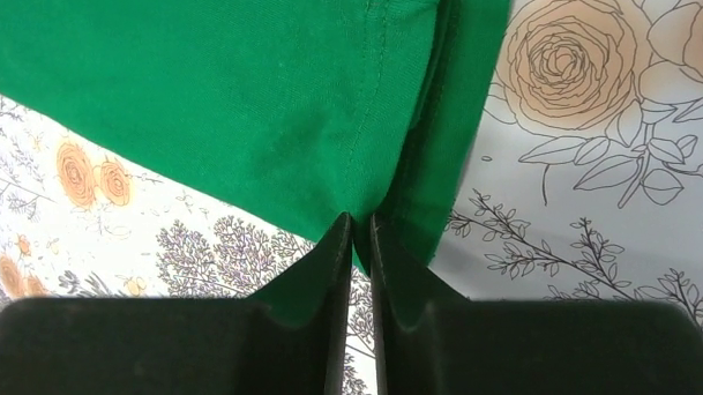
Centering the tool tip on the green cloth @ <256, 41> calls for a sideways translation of 4 centimetres left.
